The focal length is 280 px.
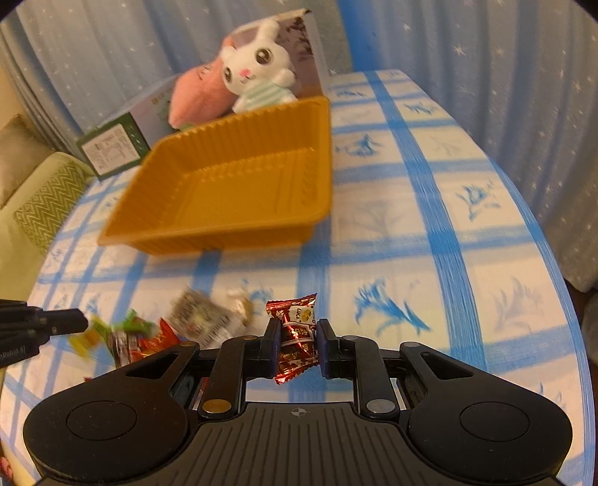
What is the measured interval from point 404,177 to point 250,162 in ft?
0.697

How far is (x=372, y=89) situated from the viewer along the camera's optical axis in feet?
1.539

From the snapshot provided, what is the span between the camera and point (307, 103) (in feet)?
1.042

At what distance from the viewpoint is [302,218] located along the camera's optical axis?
206mm

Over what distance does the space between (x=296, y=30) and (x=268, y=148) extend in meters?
0.234

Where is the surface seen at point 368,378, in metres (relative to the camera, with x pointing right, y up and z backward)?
(0.019, -0.032, -0.069)

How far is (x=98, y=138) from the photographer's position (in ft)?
1.504

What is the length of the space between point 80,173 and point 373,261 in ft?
4.740

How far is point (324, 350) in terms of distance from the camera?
10.0 cm

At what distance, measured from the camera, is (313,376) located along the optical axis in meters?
0.195

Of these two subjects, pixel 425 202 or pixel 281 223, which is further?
pixel 425 202

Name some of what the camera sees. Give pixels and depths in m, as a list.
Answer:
- bench [430,232]: 0.243 m
- red sweet [295,333]: 0.138 m
- empty orange tray [239,194]: 0.344 m

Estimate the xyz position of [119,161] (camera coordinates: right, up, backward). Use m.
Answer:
(-0.405, 0.220, -0.510)

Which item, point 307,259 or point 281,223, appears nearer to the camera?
point 281,223

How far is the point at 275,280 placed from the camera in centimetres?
25.6

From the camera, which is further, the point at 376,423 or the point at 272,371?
the point at 272,371

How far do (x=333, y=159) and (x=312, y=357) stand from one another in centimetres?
27.5

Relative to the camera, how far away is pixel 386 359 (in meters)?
0.085
